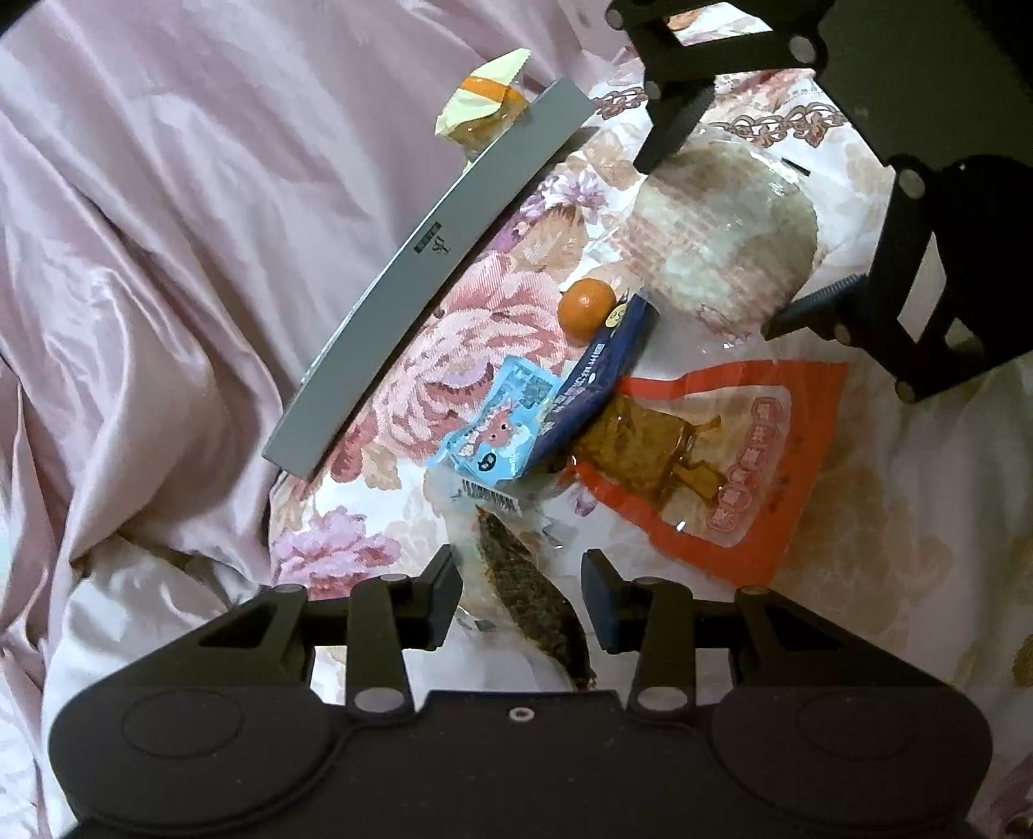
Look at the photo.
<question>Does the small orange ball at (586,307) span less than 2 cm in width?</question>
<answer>no</answer>
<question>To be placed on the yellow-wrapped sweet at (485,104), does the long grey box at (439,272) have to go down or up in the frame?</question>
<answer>up</answer>
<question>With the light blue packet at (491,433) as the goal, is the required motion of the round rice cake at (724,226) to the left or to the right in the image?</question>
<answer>left</answer>
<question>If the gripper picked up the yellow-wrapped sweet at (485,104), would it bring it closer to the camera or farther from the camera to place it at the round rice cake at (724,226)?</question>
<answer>closer</answer>
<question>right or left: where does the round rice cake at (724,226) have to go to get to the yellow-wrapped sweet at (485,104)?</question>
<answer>left</answer>
